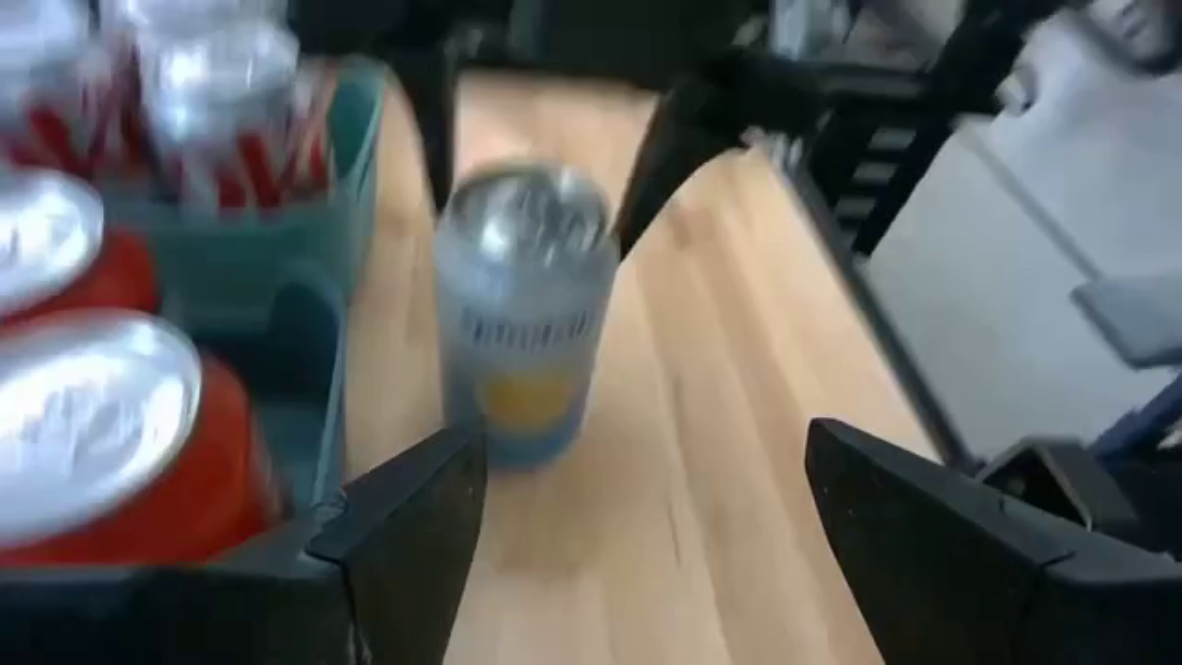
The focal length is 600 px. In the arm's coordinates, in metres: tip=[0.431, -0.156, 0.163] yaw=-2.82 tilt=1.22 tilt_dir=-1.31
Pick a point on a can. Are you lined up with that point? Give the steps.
Can: at (527, 252)
Where the gripper would land if lowered vertically: below the image
Error right in the image ≈ -0.030 m
Error up in the image ≈ 0.113 m
Image right, in the arm's axes = (cos(yaw), sin(yaw)) = (cos(-2.82), sin(-2.82)) = (-0.949, -0.316)
Image up, in the arm's axes = (-sin(yaw), cos(yaw)) = (0.316, -0.949)
Move = error right × image right + error up × image up = -0.030 × (-0.949, -0.316) + 0.113 × (0.316, -0.949) = (0.064, -0.098) m
New position = tip + move = (0.431, -0.156) + (0.064, -0.098) = (0.495, -0.254) m
Length of the move = √(0.064² + (-0.098)²) = 0.117 m
Lined up (within 0.02 m)? 0.117 ≥ 0.02, so no
